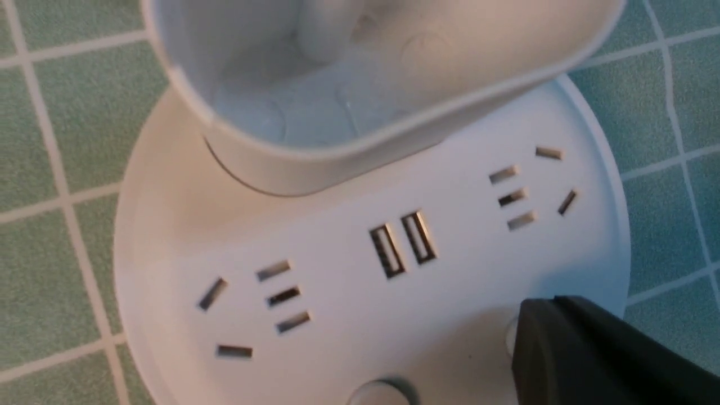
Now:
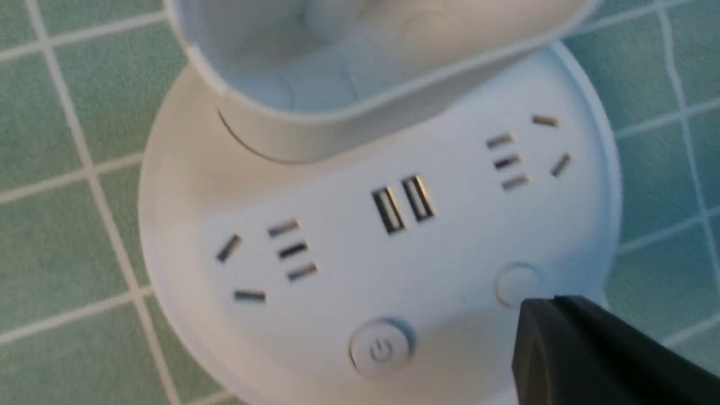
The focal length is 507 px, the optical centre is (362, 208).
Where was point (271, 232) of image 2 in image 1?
[260, 274]
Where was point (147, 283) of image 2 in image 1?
[120, 330]
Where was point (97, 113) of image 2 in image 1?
[76, 138]
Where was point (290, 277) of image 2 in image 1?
[280, 327]
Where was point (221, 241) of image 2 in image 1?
[204, 284]
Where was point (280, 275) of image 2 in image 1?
[270, 326]
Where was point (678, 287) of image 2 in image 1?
[686, 340]
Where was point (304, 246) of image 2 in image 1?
[296, 292]
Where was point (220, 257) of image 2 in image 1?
[202, 304]
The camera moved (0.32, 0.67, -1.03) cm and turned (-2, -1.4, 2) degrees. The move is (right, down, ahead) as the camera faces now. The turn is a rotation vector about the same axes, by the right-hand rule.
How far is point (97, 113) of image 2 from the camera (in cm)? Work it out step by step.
In image 1: (76, 138)
Lens distortion: small
Corrected for the turn = (76, 138) rotated by (2, 1.4, -2) degrees = (88, 131)
Parallax in y = 131 − 113 = 18 px
Pixels from centre = 131 − 208 = -77 px
Depth = (focal length × move down − pixels from centre × move ahead) ÷ parallax = (507 × 0.67 − (-77) × (-1.03)) ÷ 18 = (339.69 − 79.31) ÷ 18 = 260.38 ÷ 18 = 14.5 cm
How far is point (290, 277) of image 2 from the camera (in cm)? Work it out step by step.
In image 1: (280, 327)
Lens distortion: small
Corrected for the turn = (280, 327) rotated by (2, 1.4, -2) degrees = (297, 311)
Parallax in y = 311 − 277 = 34 px
Pixels from centre = 311 − 208 = 103 px
Depth = (focal length × move down − pixels from centre × move ahead) ÷ parallax = (507 × 0.67 − 103 × (-1.03)) ÷ 34 = (339.69 − (-106.09)) ÷ 34 = 445.78 ÷ 34 = 13.1 cm
